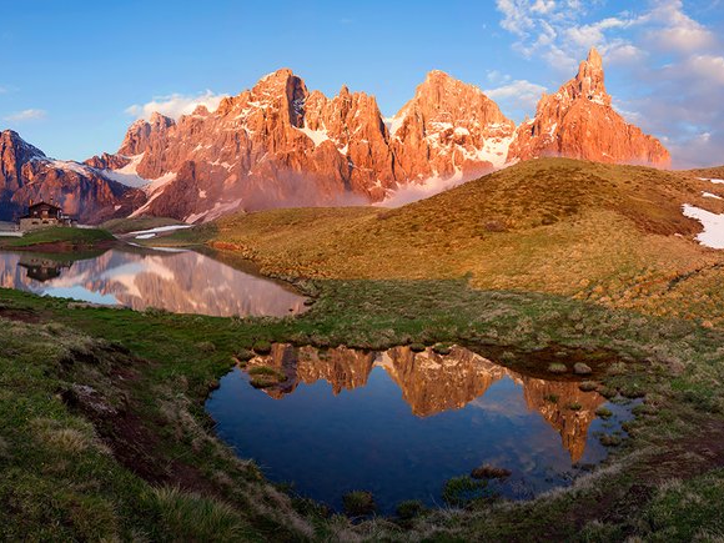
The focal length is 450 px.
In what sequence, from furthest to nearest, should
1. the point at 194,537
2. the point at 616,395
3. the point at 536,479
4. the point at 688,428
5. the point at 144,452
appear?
the point at 616,395 → the point at 688,428 → the point at 536,479 → the point at 144,452 → the point at 194,537

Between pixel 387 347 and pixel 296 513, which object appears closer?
pixel 296 513

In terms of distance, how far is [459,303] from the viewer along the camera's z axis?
144ft

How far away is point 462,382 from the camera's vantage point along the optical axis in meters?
26.3

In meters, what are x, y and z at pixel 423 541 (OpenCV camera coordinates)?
(1.68, 7.54, 12.71)

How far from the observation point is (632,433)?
19822 mm

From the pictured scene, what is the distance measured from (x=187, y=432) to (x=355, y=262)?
2196 inches

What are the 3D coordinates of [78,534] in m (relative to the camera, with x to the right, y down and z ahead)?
(-4.83, 4.48, 7.21)

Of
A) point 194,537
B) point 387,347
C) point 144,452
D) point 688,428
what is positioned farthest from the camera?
point 387,347

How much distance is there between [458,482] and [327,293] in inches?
1443

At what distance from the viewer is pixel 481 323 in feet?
121

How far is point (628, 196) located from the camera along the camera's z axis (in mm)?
82566

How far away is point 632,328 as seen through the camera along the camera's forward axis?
3400 centimetres

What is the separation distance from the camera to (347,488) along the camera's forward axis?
15.8 metres

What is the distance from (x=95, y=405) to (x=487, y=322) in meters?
29.6

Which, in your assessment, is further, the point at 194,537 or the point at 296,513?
the point at 296,513

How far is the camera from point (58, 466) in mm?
9090

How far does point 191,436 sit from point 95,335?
16.7 meters

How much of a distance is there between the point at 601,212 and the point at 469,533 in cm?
7239

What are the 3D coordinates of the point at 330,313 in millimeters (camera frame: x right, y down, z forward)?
(-3062, 3961, 41357)

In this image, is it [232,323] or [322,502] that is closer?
[322,502]

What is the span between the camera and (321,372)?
89.5 feet

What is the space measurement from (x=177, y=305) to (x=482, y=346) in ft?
101
